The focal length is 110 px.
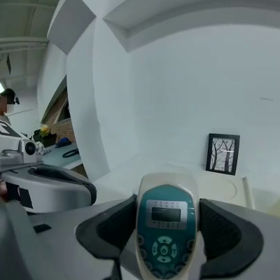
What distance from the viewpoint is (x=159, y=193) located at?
0.314 ft

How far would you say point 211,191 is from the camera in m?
0.173

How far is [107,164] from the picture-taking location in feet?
1.613

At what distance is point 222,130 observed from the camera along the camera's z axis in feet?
1.015

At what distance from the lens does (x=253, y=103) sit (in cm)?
21.8

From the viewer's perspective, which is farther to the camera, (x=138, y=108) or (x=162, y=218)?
(x=138, y=108)

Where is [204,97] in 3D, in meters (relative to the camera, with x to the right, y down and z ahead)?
(0.230, -0.163, 0.329)

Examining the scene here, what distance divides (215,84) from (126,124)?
0.435 meters

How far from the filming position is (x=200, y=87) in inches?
12.97

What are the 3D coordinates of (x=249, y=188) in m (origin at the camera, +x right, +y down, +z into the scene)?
(0.217, 0.099, 0.127)

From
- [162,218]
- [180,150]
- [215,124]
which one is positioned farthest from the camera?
[180,150]

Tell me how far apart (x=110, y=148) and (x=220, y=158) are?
0.462 m

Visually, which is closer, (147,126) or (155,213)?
(155,213)

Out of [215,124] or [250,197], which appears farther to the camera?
[215,124]

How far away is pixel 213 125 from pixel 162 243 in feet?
1.293

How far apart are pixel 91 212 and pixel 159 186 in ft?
0.215

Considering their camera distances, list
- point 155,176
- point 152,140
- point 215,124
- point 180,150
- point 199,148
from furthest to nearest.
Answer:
point 152,140
point 180,150
point 199,148
point 215,124
point 155,176

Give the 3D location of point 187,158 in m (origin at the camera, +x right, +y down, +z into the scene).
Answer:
(0.211, 0.083, 0.431)

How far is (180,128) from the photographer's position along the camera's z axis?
42.0 centimetres

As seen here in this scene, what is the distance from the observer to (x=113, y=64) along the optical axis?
458mm

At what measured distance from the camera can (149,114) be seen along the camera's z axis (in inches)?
19.95

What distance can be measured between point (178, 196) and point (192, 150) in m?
0.369

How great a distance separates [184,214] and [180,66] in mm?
472
